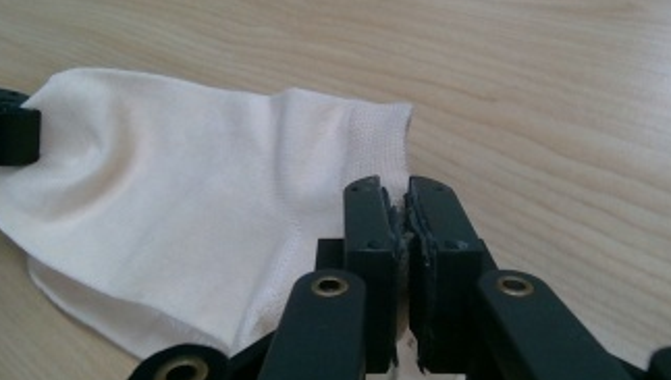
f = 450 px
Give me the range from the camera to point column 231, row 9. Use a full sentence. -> Point column 231, row 9 is at a depth of 12.0 inches.
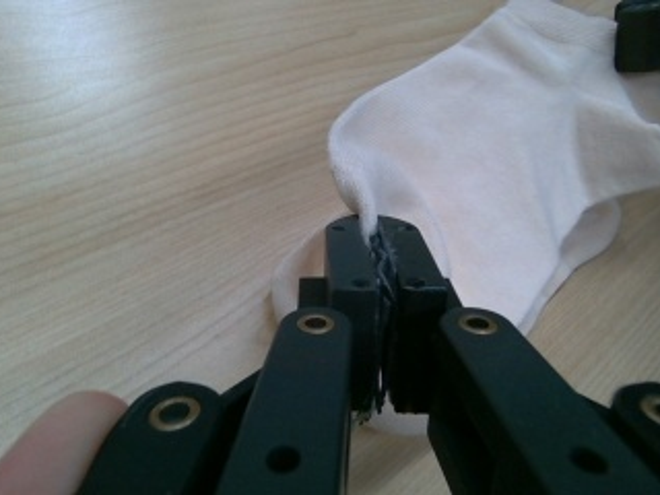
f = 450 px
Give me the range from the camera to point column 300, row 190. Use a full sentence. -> Point column 300, row 190 is at a depth of 7.2 inches.
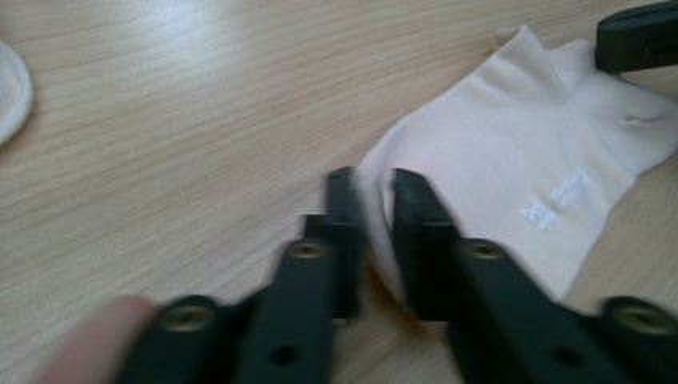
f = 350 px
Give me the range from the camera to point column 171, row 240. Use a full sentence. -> Point column 171, row 240 is at a depth of 4.1 inches.
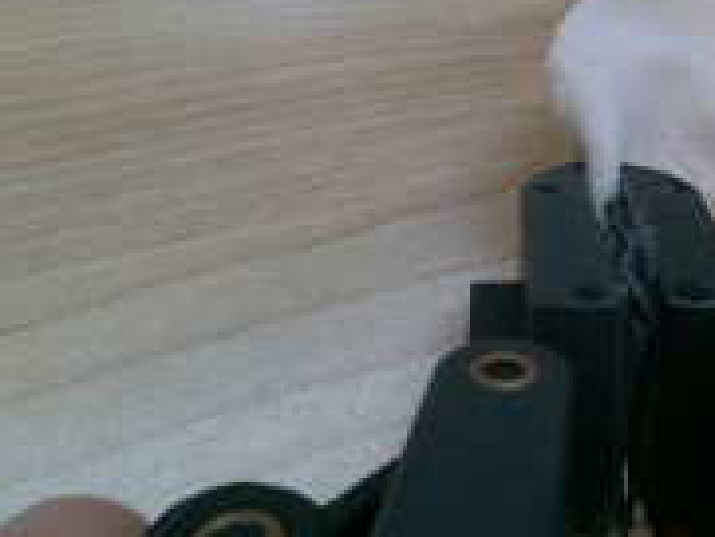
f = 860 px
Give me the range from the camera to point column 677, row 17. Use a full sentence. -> Point column 677, row 17 is at a depth of 4.8 inches.
